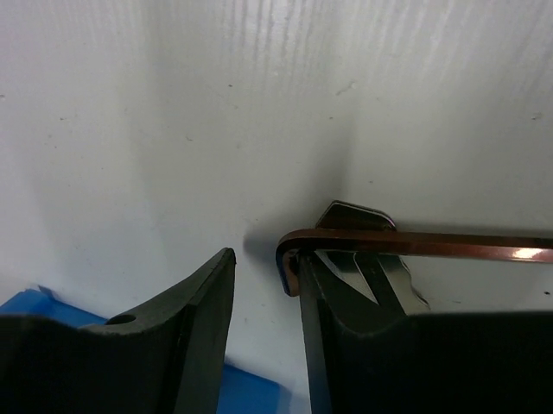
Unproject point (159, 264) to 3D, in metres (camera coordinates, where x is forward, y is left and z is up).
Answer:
(0.186, 0.065, -0.030)

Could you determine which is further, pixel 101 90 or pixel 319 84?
pixel 101 90

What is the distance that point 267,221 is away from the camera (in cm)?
14.6

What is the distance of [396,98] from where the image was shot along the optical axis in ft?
0.34

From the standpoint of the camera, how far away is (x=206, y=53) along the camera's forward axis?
0.12m

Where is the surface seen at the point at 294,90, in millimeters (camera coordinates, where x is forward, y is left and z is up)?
(113, -5, 40)

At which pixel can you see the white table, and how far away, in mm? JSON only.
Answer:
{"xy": [173, 129], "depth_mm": 137}

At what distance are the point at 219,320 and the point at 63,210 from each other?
0.446ft

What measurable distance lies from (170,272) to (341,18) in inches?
5.83

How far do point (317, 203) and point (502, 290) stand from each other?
0.255 feet

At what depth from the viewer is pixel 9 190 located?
0.19 meters

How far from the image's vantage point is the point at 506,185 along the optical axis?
0.355 ft

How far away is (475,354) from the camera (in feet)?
0.10

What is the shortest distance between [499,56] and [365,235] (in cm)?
6.8

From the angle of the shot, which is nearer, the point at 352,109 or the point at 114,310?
the point at 352,109

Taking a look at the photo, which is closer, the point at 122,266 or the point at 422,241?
the point at 422,241

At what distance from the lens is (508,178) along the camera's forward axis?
107 millimetres

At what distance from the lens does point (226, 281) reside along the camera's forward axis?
11.9cm
